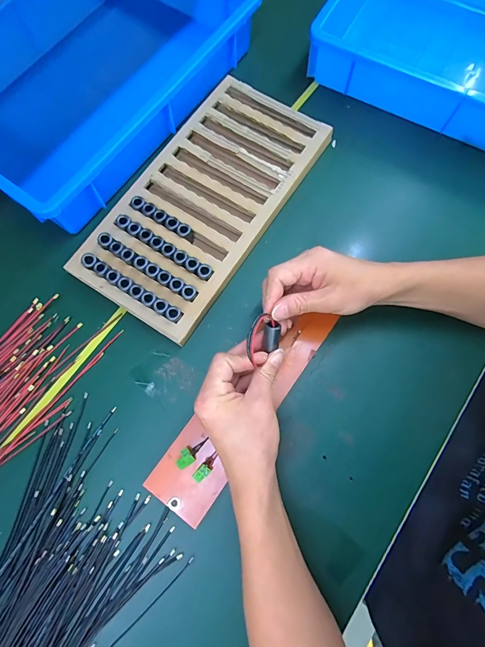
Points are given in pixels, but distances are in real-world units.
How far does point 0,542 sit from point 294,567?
11.80 inches

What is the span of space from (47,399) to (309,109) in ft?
1.733

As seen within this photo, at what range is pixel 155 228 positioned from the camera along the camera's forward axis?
42.4 cm

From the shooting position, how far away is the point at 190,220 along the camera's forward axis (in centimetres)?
42.5

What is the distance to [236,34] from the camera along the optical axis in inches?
18.29

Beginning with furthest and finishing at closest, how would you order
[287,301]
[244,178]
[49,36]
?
[49,36] > [244,178] > [287,301]

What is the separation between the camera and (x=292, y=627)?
272 millimetres

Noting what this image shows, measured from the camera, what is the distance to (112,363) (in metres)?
0.406

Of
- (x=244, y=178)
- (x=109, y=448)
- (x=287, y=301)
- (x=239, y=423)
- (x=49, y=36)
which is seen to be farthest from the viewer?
(x=49, y=36)

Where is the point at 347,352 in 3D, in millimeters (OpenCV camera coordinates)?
(124, 35, 406)

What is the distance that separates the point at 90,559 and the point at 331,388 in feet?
1.009

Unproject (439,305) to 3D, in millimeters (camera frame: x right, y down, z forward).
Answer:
(213, -19, 371)

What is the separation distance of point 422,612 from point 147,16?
827mm

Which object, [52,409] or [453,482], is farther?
[52,409]

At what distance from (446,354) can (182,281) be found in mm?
321

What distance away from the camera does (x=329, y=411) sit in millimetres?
394

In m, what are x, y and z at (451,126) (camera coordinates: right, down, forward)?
(0.279, -0.262, 0.458)

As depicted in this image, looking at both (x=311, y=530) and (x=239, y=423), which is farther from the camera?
(x=311, y=530)

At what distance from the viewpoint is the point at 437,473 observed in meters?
0.378

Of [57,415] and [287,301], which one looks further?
[57,415]

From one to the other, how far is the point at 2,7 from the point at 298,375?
631 mm

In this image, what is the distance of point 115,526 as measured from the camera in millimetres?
355

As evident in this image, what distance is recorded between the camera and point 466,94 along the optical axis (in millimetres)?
407
